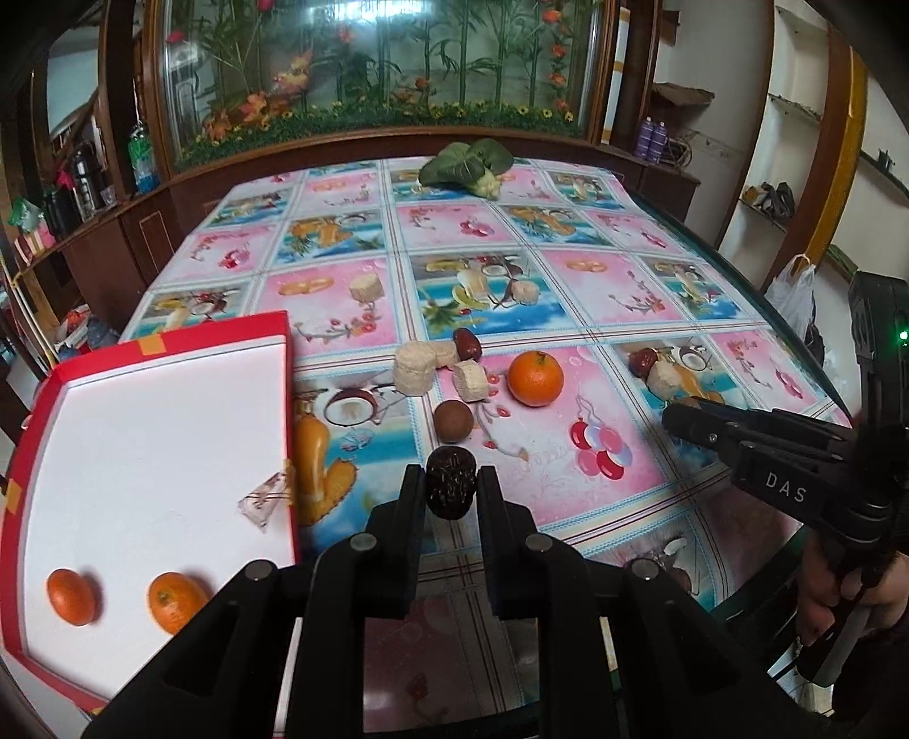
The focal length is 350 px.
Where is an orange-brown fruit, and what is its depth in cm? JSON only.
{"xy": [534, 373], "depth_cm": 20.2}
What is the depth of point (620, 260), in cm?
37.0
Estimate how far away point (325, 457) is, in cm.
18.7
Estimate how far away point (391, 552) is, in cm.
7.8
